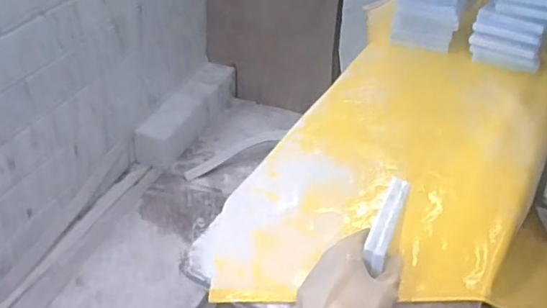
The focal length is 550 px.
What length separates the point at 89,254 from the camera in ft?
4.39

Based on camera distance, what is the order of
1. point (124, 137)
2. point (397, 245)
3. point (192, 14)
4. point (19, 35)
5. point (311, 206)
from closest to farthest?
point (397, 245)
point (311, 206)
point (19, 35)
point (124, 137)
point (192, 14)

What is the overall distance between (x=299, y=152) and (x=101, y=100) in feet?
2.68

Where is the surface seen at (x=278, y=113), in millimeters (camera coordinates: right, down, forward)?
(17, -130, 1744)

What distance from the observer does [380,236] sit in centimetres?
49.6

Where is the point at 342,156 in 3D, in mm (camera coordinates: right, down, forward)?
(96, 3, 753)

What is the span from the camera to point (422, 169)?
73.5cm

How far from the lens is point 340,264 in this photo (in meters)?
0.50

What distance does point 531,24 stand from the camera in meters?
0.80

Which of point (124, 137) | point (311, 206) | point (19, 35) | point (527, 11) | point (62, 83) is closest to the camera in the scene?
point (311, 206)

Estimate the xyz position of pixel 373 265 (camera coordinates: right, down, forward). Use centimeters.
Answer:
(9.0, 10.0, 48.8)

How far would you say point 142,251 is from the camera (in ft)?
4.38

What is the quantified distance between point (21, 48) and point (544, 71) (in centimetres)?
98.5

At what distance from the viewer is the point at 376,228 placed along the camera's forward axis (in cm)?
49.9

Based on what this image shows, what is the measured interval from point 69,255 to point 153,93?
1.691ft

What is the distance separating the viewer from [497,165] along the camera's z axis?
711 mm

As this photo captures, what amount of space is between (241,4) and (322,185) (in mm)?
1109

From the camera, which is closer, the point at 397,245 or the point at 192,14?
the point at 397,245

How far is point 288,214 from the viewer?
663mm

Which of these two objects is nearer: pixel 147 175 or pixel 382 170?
pixel 382 170

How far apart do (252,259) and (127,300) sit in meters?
0.70

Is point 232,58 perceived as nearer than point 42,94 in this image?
No

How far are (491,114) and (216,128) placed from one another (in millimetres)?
1003
